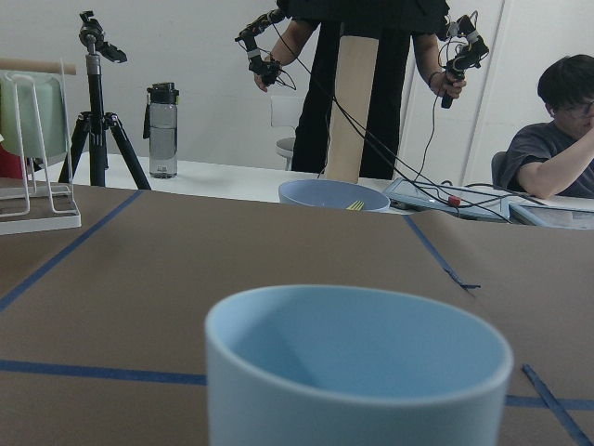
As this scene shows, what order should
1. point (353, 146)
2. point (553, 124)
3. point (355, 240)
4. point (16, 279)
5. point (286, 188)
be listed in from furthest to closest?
1. point (553, 124)
2. point (353, 146)
3. point (286, 188)
4. point (355, 240)
5. point (16, 279)

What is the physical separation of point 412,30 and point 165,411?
114.3 cm

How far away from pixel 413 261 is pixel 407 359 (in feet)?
1.146

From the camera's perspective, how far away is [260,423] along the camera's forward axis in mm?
102

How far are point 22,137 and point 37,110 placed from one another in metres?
0.037

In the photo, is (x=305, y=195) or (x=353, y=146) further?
(x=353, y=146)

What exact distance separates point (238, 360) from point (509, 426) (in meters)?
0.237

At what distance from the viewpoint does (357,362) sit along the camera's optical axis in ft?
0.549

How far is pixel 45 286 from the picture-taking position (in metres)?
0.367

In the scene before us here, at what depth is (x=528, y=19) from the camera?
2364 mm

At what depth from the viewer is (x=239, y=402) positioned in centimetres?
10.6

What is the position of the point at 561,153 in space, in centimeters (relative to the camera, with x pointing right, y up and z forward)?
(80.7, 22.0, 132.0)

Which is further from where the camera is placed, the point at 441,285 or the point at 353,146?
the point at 353,146

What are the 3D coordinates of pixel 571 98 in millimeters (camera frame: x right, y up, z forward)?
(863, 402, 1356)

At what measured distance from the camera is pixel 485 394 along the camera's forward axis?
11.7 centimetres

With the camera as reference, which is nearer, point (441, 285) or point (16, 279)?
point (16, 279)

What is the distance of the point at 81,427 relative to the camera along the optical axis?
23.6 cm

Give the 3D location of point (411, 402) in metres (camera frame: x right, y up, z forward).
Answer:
(0.026, -0.040, 0.098)

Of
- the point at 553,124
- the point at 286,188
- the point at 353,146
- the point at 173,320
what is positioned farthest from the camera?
the point at 553,124

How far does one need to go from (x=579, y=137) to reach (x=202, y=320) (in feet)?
4.935

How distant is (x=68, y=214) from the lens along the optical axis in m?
0.498

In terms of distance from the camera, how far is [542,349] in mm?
355

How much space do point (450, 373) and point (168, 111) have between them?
102.6cm
